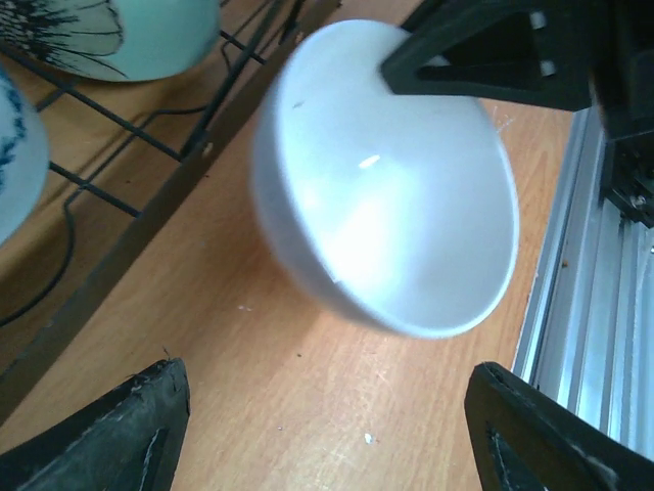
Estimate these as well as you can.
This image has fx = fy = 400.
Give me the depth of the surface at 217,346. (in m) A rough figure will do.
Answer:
Roughly 0.19 m.
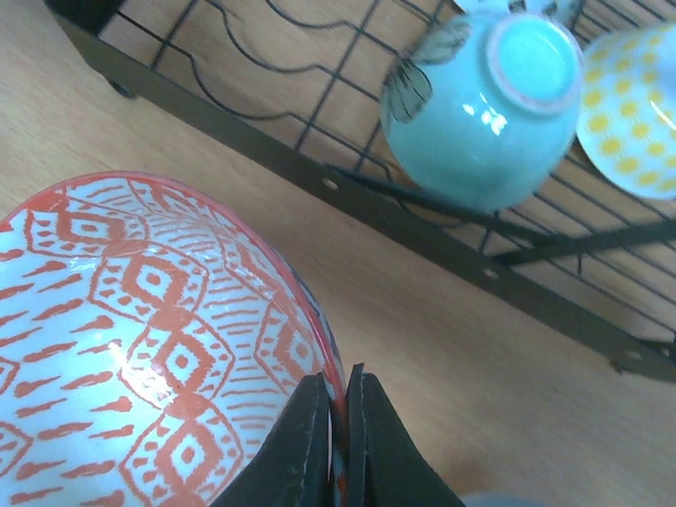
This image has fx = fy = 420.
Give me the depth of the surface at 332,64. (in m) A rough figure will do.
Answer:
Roughly 0.27 m.
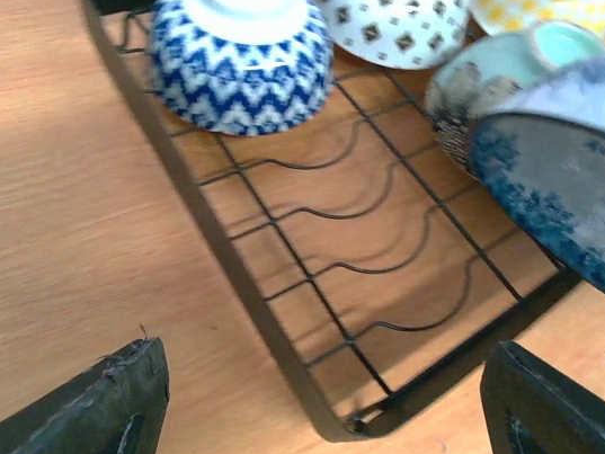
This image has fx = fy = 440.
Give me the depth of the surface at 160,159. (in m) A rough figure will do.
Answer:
Roughly 0.23 m.
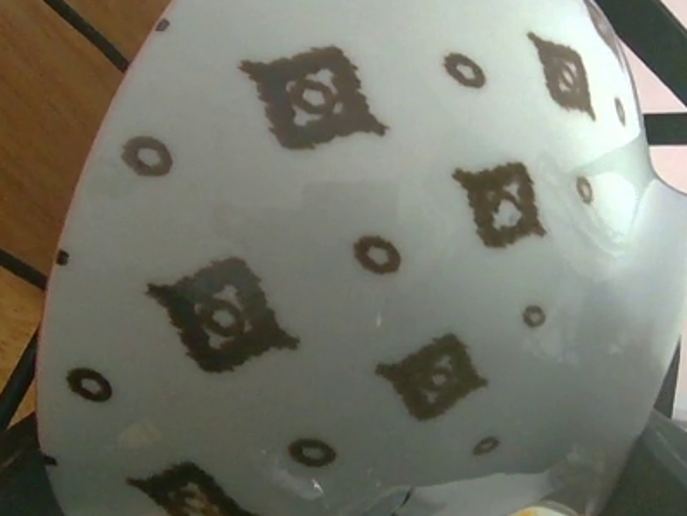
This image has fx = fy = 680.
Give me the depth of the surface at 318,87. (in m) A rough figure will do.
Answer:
Roughly 0.07 m.
